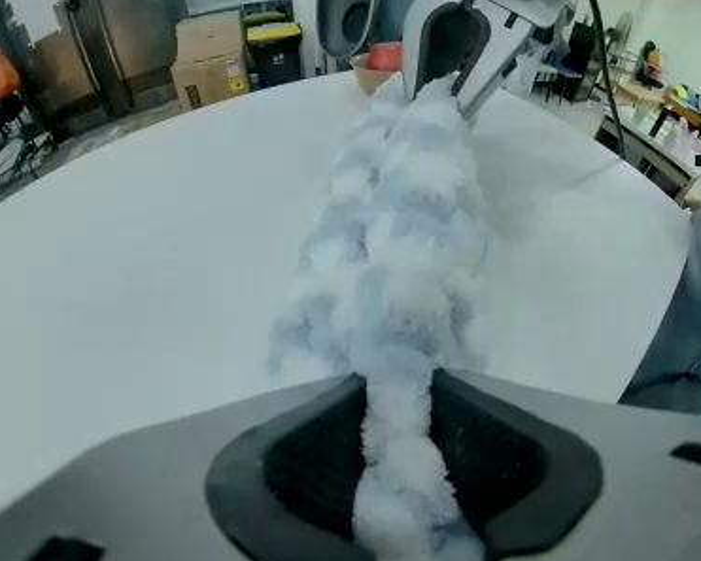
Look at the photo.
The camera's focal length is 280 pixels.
The z-distance from the camera to the spot at [244, 308] is 18.4 cm.
The spot at [581, 312] appears at a camera distance of 17.5 cm.
Measured from the camera, the farther of the spot at [216, 16] and the spot at [167, 248] is the spot at [216, 16].
The spot at [276, 212] is at a depth of 23.0 cm.
The spot at [286, 254] has a depth from the camera of 20.7 cm.
Measured from the camera, the spot at [596, 286] is 18.5 cm away.
A straight line from the spot at [216, 16] to the spot at [244, 308] would be 258.4 cm long.
